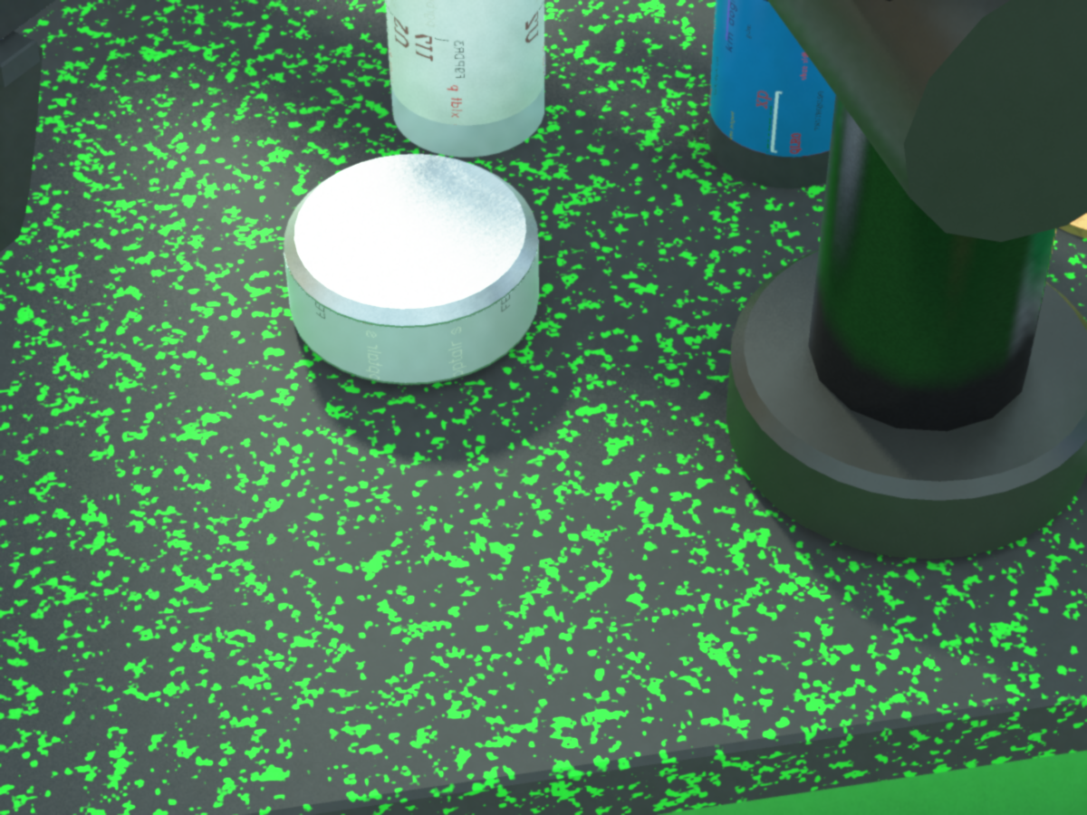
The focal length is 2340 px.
<question>I'd like the distance from the camera to the can at <412, 269>.</question>
<answer>About 76.6 centimetres</answer>
<question>Does the surface at <955, 270> appear closer to the camera than the surface at <494, 339> in this picture?</question>
<answer>Yes</answer>
<question>Would you say the surface at <226, 198> or the surface at <985, 88> is farther from the camera?</question>
<answer>The surface at <226, 198></answer>
<question>Would you say the surface at <976, 390> or the surface at <641, 162> is farther from the camera?</question>
<answer>The surface at <641, 162></answer>
<question>Need depth of the surface at <1063, 212> from the camera.</question>
<answer>About 64.0 centimetres</answer>
